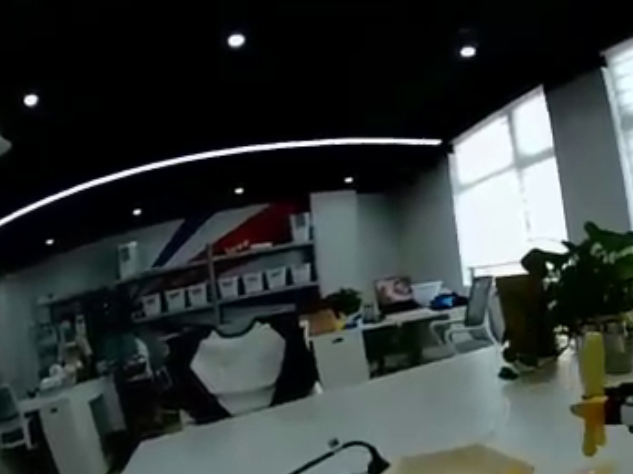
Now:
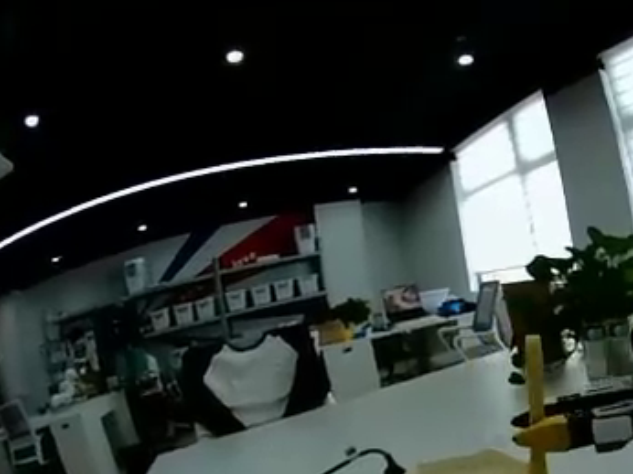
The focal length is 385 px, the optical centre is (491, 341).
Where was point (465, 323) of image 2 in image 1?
[457, 316]
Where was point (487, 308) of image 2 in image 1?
[480, 302]
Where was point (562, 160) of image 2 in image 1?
[560, 156]
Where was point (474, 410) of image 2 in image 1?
[463, 405]
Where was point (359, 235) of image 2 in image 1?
[354, 225]
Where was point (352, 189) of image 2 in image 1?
[348, 179]
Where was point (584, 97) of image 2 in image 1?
[585, 94]
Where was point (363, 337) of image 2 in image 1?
[353, 328]
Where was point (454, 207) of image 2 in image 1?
[450, 200]
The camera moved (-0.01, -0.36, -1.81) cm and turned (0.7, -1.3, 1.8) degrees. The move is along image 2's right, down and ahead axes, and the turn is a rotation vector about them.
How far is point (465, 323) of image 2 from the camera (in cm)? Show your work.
In image 1: (457, 316)
Lens distortion: small
Corrected for the turn = (457, 316) rotated by (-0.7, 1.3, -1.8) degrees = (465, 322)
Shift in y = 322 − 323 = -1 px, too small to triangulate
Estimated depth ≈ 318.1 cm
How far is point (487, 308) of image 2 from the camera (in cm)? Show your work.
In image 1: (480, 302)
Lens distortion: small
Corrected for the turn = (480, 302) rotated by (-0.7, 1.3, -1.8) degrees = (488, 307)
Shift in x = 488 − 487 = 1 px, too small to triangulate
Estimated depth ≈ 279.3 cm
